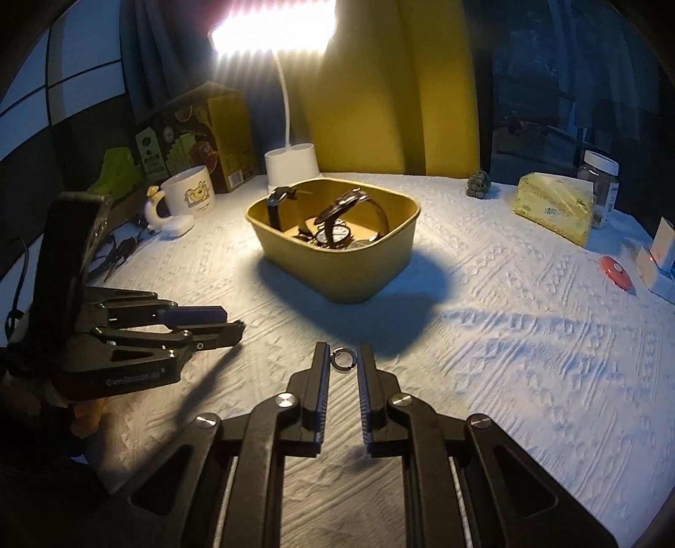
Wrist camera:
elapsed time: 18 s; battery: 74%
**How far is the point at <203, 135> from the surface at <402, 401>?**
The distance is about 21.9 in.

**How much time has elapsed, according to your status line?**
18 seconds

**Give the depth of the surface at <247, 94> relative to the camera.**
Its depth is about 17.4 in.

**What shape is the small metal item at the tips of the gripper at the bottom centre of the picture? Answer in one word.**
Round

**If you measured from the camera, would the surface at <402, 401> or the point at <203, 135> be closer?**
The surface at <402, 401> is closest.

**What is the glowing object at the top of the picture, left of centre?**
It is a white desk lamp that is switched on.

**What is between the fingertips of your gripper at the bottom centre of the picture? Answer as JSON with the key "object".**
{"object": "small ring"}

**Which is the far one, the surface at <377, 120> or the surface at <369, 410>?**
The surface at <377, 120> is farther.

